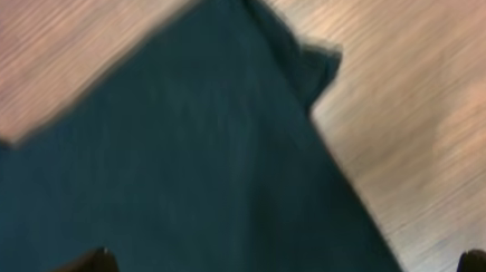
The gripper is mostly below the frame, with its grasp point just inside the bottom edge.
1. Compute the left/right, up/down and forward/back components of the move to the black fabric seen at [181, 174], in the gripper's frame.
7.6 cm left, then 6.1 cm down, then 15.1 cm forward.
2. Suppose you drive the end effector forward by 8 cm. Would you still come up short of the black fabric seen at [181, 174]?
Yes.
